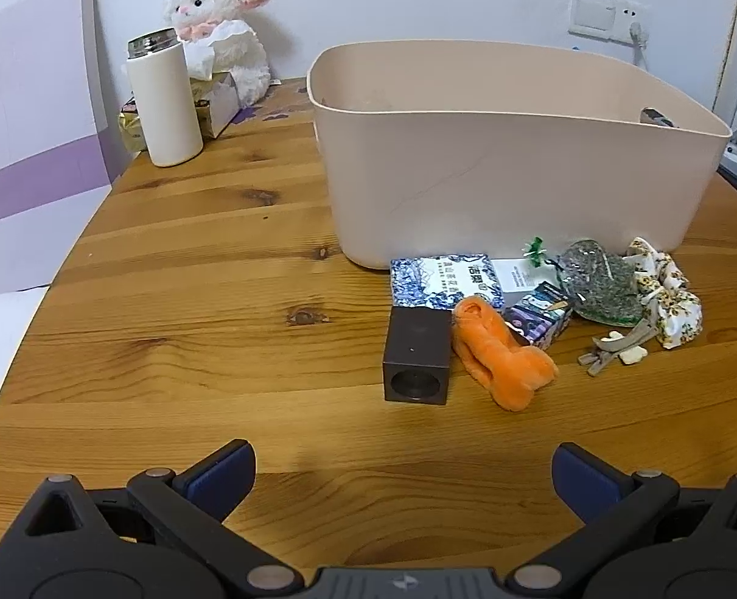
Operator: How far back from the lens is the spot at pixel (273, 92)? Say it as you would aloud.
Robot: Six hundred thirty-six millimetres.
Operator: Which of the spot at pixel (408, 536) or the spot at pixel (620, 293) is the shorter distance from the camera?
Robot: The spot at pixel (408, 536).
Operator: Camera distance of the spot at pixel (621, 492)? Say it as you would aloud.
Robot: Eighty-seven millimetres.
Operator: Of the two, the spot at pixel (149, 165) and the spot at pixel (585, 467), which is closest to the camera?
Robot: The spot at pixel (585, 467).
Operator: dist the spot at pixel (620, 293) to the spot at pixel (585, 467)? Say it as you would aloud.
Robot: One hundred eighty-one millimetres.
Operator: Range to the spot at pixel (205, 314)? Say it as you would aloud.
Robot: Two hundred ninety millimetres.
